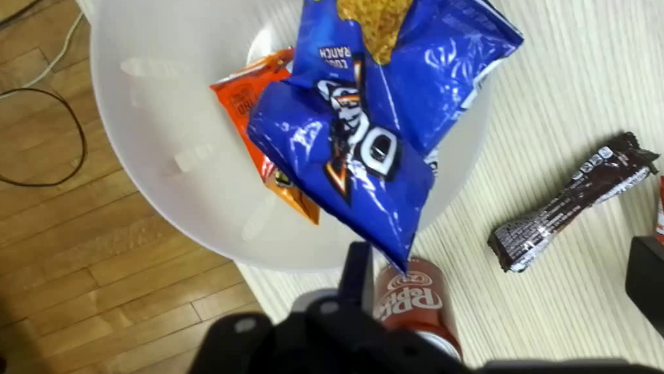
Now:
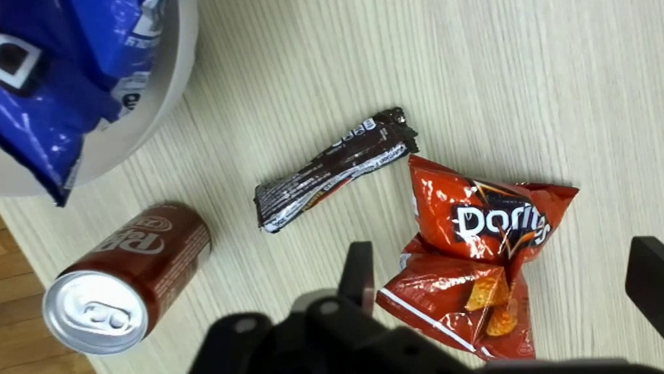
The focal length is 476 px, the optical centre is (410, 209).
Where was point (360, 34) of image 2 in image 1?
[585, 67]
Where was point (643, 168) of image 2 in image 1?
out of view
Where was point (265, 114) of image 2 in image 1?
[495, 159]
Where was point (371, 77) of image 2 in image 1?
[598, 107]
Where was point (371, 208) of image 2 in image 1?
[600, 234]
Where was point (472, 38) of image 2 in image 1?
out of view
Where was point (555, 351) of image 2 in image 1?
out of view
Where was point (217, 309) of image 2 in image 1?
hidden
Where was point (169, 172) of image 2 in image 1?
hidden
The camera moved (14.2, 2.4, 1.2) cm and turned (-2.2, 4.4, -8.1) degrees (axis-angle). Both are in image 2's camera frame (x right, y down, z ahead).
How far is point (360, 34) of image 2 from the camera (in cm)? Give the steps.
Match in image 1: (585, 67)
Lens distortion: small
Corrected for the turn = (585, 67) rotated by (2.2, -4.4, 8.1) degrees = (565, 74)
Parallax in x = 565 − 360 = 205 px
Pixels from centre = 565 − 410 = 155 px
Depth = (focal length × move right − pixels from centre × move ahead) ÷ parallax = (476 × 14.2 − 155 × 1.2) ÷ 205 = (6759.2 − 186) ÷ 205 = 6573.2 ÷ 205 = 32.1 cm
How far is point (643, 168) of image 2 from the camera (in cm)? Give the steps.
Match in image 1: out of view, so can't triangulate
Depth ≈ 36.1 cm
